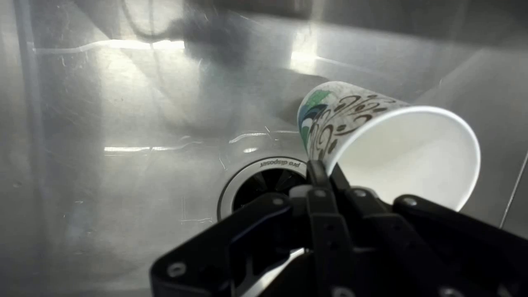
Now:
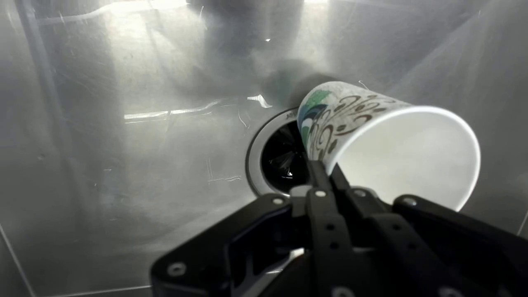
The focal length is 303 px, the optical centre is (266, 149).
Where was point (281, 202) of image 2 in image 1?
on the gripper
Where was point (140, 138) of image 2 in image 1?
[118, 173]
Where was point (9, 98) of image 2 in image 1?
out of view
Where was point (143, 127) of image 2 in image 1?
[123, 162]
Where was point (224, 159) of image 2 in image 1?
[198, 200]
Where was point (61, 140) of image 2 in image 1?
[38, 169]
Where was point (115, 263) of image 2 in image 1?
out of view
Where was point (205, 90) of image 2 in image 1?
[187, 133]
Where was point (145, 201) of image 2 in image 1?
[114, 237]
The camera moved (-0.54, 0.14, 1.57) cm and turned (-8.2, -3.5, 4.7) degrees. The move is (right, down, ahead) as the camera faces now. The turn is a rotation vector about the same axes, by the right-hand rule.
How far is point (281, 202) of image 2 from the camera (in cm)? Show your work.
Match in image 1: it moves with the camera, so can't triangulate
Depth by eye ≈ 12.0 cm
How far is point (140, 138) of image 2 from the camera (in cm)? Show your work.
Match in image 1: (118, 173)
Lens distortion: small
Without the rotation = (118, 173) rotated by (8.2, 3.5, -4.7) degrees = (141, 140)
Parallax in y = 140 − 138 = 2 px, too small to triangulate
Depth by eye ≈ 26.2 cm
